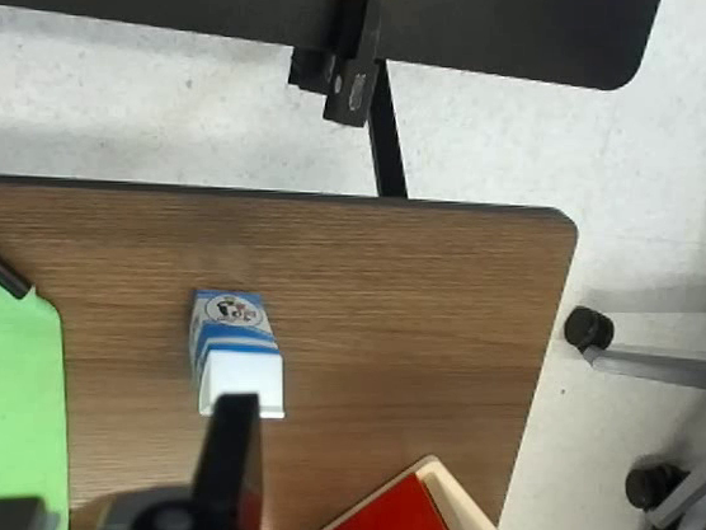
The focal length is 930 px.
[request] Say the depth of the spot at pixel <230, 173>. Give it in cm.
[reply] 124.2
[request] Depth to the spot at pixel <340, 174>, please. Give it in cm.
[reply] 127.5
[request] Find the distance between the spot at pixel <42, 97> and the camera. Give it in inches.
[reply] 45.6
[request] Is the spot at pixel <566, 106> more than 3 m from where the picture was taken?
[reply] No
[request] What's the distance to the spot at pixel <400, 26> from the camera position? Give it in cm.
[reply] 50.3
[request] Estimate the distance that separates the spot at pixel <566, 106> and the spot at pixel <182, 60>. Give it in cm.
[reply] 53.9
